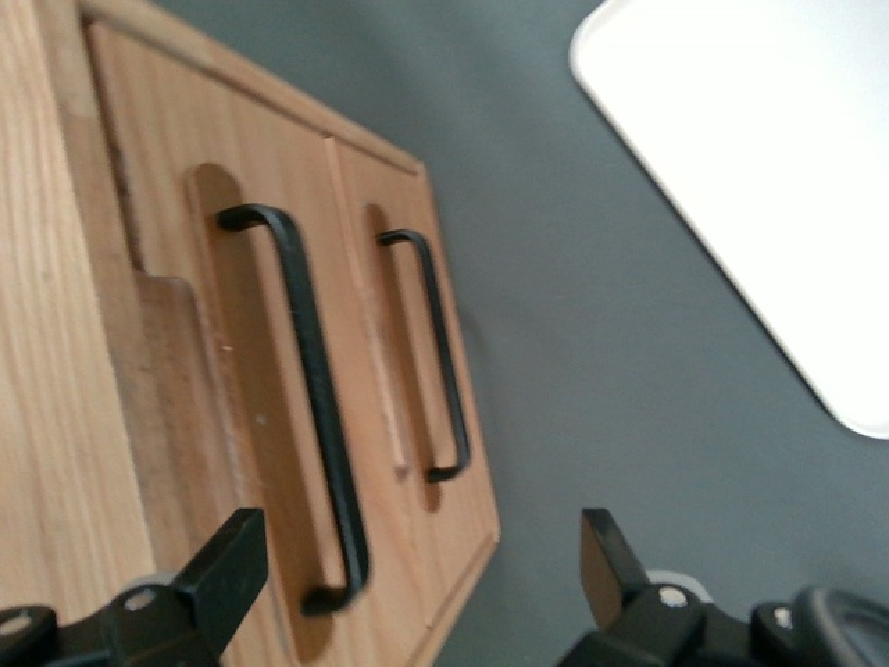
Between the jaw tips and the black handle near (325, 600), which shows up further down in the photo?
The black handle near (325, 600).
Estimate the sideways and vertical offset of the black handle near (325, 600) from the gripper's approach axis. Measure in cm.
4.2 cm to the left, then 6.4 cm down.
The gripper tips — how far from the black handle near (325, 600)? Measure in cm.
About 9.5 cm.
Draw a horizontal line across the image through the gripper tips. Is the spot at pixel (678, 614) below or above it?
Below.
